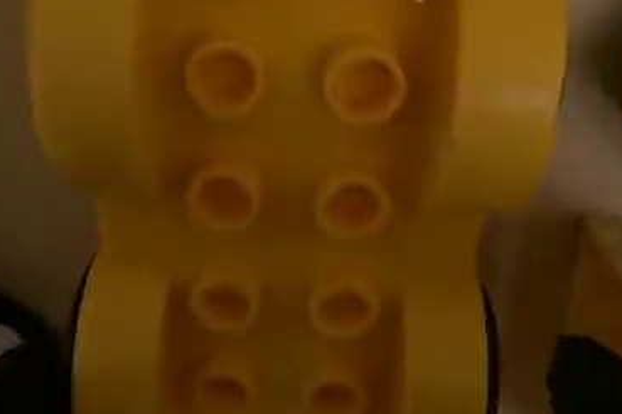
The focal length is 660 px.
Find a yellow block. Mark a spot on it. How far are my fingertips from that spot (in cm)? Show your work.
Where the fingertips would meet: pixel (304, 376), depth ≈ 9.5 cm
Yellow block: pixel (299, 59), depth ≈ 7.4 cm
Ahead = object depth − fingertip depth = 7.4 − 9.5 = -2.1 cm
Right of the fingertips ≈ -0.1 cm
Down from the fingertips ≈ -4.3 cm
Total distance = √(ahead² + right² + down²) = √((-2.1)² + (-0.1)² + (-4.3)²) = 4.8 cm
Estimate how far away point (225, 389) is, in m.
0.093
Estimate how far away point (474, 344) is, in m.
0.086
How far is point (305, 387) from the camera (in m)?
0.091
